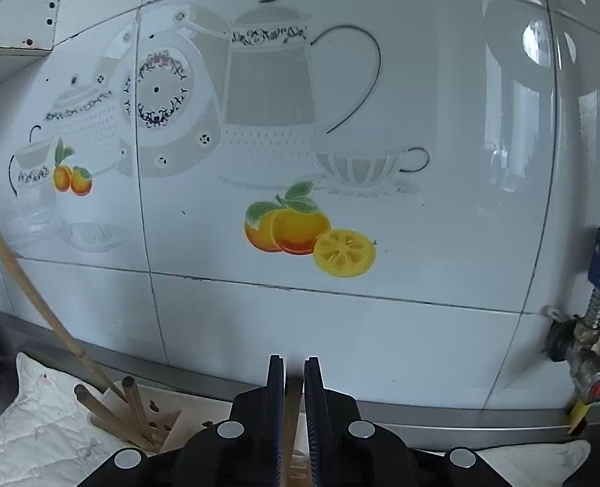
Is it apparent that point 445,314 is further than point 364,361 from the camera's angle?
No

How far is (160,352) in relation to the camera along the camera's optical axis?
31.6cm

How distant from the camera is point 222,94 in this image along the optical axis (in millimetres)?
224

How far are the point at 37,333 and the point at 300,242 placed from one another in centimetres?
41.2

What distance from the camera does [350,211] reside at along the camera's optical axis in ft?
0.763

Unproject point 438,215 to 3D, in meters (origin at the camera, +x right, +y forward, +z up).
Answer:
(0.097, 0.220, 0.021)

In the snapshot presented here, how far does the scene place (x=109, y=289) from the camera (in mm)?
305

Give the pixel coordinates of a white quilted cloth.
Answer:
(22,461)

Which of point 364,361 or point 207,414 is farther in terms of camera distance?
point 364,361

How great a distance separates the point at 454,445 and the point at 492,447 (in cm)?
4.2

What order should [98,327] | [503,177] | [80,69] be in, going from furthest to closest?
[98,327] → [80,69] → [503,177]

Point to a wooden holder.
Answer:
[145,423]

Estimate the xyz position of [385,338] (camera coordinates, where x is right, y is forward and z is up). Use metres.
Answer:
(0.070, 0.256, -0.076)

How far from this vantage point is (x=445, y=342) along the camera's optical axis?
0.808 feet

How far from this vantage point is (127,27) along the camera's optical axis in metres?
0.217

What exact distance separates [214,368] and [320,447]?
0.864 feet

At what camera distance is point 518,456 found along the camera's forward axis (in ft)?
0.726

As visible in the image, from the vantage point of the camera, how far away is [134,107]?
239 mm

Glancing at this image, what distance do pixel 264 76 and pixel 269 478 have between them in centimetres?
23.2
